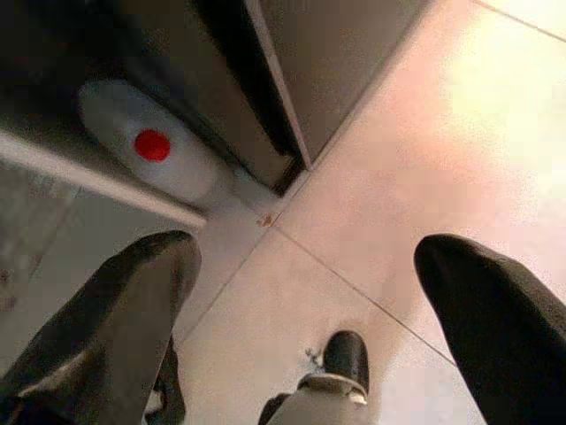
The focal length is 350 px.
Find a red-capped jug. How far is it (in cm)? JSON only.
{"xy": [159, 156], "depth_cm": 47.2}
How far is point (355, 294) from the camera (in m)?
0.610
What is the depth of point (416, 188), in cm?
62.0
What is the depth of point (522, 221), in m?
0.578
